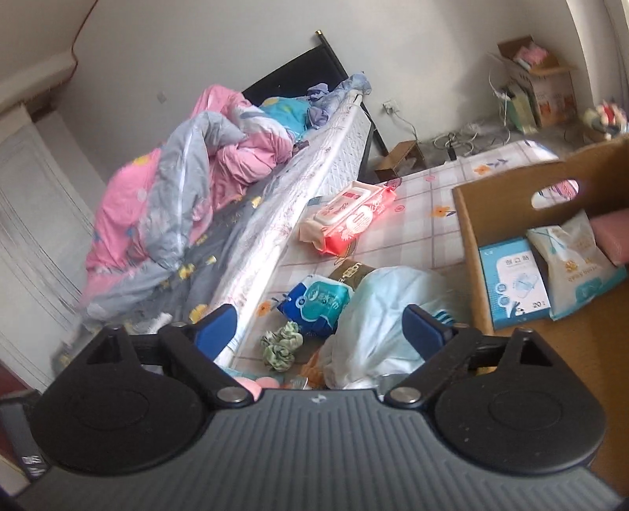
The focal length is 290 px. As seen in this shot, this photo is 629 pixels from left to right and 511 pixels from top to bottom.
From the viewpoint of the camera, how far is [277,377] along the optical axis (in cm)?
40.7

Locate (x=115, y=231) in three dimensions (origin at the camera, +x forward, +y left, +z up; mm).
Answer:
(1113, 941, 47)

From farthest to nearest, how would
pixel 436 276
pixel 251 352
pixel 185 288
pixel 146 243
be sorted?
pixel 146 243 → pixel 185 288 → pixel 251 352 → pixel 436 276

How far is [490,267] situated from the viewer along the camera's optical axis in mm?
332

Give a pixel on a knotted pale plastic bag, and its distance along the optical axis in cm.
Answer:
(389, 307), 27.3 cm

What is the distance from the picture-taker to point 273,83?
1.80 m

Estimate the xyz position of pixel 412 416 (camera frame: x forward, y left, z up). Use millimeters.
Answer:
(50, -19, -35)

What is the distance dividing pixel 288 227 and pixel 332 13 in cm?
160.3

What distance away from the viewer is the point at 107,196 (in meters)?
1.05

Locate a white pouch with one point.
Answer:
(574, 256)

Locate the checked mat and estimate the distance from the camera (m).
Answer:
[397,236], 0.519 m

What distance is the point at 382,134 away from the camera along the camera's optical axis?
1.94 metres

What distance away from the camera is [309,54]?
1.63 metres

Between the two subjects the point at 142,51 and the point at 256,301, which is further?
the point at 142,51

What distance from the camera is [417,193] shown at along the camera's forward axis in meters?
0.58

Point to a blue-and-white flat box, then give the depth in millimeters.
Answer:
(515, 283), 293 millimeters

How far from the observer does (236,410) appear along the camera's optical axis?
5.1cm

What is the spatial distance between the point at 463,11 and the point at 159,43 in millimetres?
2343

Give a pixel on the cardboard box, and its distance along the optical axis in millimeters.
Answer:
(472, 252), 250 millimeters

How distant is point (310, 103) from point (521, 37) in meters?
1.47

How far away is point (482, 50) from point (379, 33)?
66.8 centimetres

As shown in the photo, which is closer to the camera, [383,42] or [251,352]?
[251,352]
